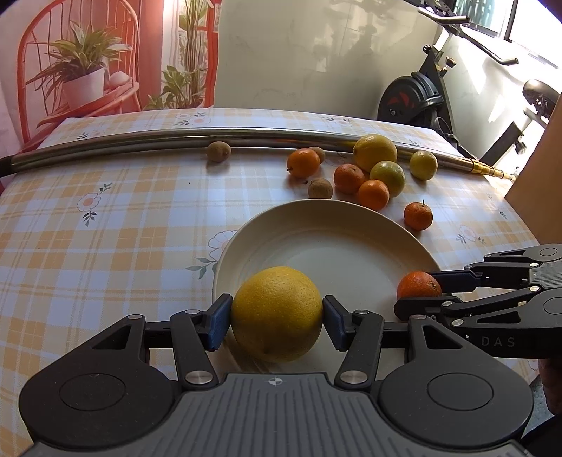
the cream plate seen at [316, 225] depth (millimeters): 246
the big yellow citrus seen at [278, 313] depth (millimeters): 123
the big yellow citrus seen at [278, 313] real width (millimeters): 47
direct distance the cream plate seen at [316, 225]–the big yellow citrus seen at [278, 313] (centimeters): 13.7
